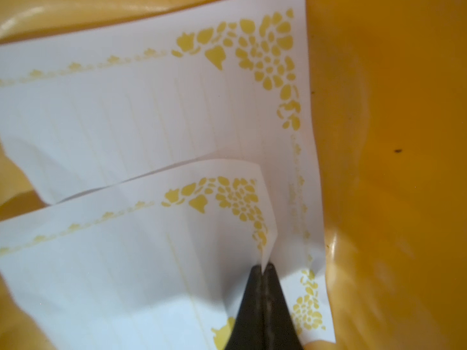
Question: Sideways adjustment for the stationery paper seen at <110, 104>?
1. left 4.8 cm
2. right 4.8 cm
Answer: 1. left 4.8 cm

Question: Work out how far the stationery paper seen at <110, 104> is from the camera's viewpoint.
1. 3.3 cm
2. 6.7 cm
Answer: 2. 6.7 cm

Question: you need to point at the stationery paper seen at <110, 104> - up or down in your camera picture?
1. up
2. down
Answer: 1. up

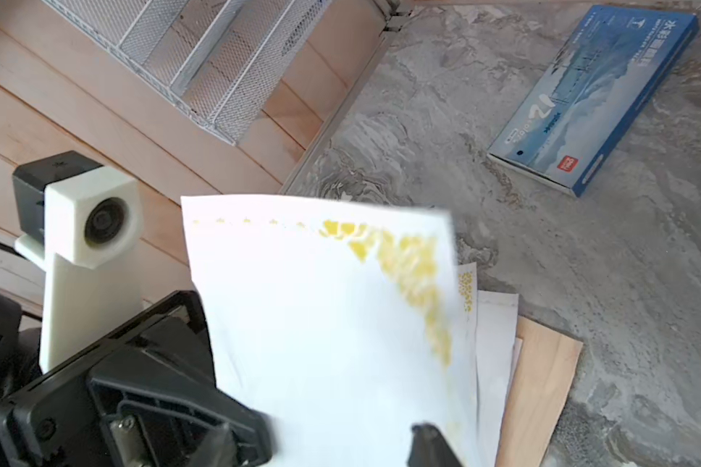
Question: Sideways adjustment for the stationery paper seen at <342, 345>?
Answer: Right 0.4 cm.

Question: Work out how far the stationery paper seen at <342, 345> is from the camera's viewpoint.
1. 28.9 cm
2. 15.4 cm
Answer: 2. 15.4 cm

